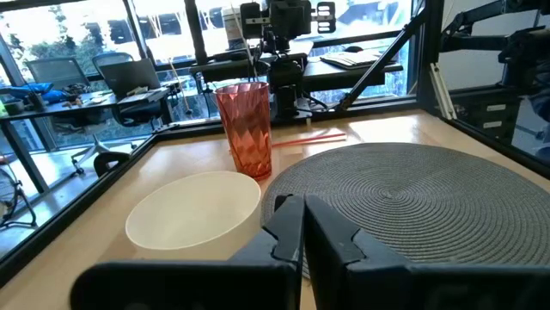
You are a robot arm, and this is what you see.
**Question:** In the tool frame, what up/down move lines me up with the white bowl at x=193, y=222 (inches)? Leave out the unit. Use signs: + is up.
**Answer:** -6.6

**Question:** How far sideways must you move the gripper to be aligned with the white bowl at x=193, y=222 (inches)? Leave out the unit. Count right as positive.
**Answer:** -5.2

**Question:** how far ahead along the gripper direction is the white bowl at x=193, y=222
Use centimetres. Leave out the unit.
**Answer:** 24.5

